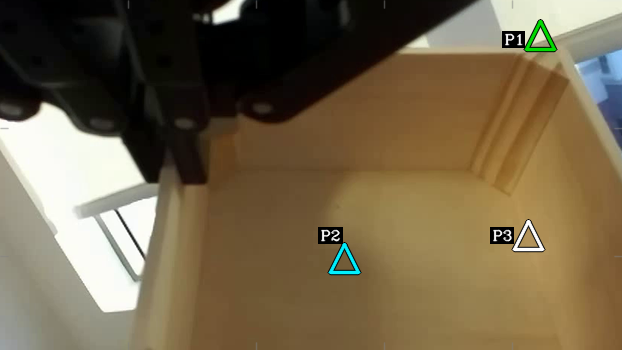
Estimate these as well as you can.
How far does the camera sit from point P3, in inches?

8.6

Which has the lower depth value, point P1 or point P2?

point P2

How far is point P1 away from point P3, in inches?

23.5

